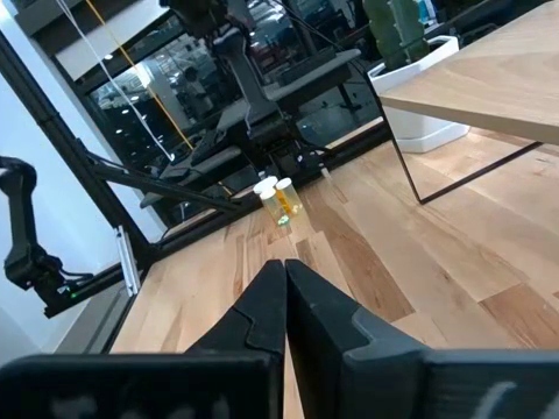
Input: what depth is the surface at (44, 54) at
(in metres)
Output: 3.37
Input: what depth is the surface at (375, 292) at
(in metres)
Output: 0.38
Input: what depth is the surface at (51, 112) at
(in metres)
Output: 0.67
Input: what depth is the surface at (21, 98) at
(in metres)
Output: 0.64
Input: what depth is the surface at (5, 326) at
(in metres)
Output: 2.09
